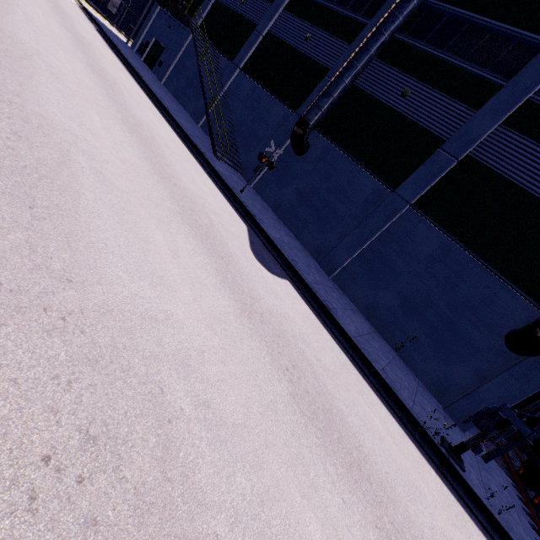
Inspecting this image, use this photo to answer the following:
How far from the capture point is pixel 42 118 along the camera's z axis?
540cm

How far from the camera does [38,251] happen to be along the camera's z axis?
3131 mm

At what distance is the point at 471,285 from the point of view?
35.5ft

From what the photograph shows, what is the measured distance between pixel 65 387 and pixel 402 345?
39.7 ft

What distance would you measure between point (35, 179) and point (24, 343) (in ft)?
9.40

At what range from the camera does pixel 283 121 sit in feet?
55.2

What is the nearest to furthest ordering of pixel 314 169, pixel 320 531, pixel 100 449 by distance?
1. pixel 100 449
2. pixel 320 531
3. pixel 314 169

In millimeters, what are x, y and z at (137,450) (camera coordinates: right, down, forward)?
(-1171, 1598, 2395)

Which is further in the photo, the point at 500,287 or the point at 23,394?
the point at 500,287

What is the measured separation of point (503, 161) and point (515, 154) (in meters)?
0.42

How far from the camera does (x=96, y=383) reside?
255cm

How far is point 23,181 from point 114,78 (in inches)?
508

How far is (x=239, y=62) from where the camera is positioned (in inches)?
762

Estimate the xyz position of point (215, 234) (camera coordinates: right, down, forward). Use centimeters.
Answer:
(-152, -98, 752)

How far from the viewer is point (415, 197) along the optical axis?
12141 millimetres

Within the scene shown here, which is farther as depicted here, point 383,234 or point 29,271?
point 383,234

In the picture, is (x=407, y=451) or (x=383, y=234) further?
(x=383, y=234)

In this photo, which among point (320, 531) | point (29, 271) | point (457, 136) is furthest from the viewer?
point (457, 136)

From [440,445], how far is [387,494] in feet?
12.1

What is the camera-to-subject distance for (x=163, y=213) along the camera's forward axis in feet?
20.3

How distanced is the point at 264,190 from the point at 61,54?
10.5 m

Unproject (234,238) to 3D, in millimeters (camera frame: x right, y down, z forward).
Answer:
(-1121, -989, 8438)

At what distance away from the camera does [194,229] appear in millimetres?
6781
